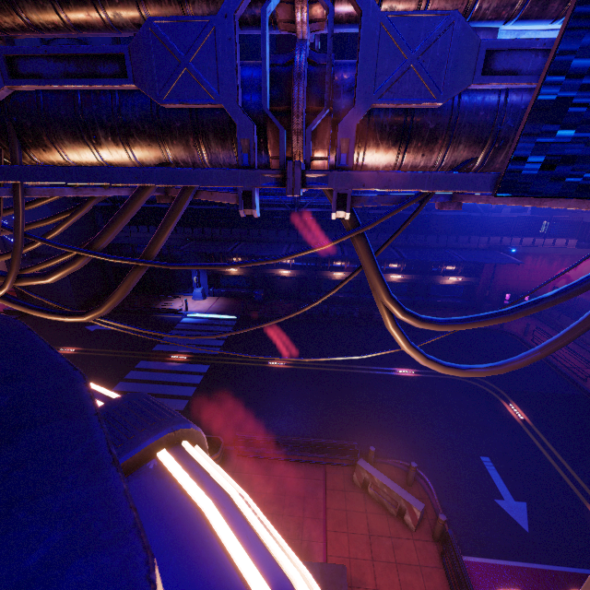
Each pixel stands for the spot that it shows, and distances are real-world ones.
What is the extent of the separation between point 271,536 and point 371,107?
3637 mm

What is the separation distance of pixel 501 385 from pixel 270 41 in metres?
37.8

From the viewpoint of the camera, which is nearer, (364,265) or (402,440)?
(364,265)

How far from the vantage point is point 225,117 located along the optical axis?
355cm

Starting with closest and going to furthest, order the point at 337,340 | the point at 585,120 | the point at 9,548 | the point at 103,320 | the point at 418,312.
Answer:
the point at 9,548 < the point at 585,120 < the point at 103,320 < the point at 337,340 < the point at 418,312

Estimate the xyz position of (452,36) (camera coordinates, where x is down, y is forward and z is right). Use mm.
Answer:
(-2404, 2742, 1461)

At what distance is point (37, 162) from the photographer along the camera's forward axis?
4.22m

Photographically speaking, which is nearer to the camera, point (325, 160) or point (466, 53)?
point (466, 53)

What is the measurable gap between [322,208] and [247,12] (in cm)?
2105

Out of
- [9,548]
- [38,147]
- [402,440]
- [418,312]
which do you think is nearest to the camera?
[9,548]

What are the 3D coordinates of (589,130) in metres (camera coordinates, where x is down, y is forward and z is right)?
(-1.50, 2.69, 2.69)

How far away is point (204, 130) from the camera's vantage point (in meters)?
3.64

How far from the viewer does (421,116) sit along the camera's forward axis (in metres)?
3.37

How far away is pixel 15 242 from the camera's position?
4.39 meters

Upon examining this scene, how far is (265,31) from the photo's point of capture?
2844mm

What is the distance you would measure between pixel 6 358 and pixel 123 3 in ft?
13.3

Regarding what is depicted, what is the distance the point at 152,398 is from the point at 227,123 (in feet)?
10.5

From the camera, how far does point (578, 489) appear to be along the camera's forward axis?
1149cm

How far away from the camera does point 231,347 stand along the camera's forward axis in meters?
20.7

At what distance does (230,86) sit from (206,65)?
11.3 inches

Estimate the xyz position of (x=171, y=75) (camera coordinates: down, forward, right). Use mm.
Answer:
(-2269, 3045, -1270)

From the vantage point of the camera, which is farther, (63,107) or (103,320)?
(103,320)

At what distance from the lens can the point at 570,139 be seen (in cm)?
275
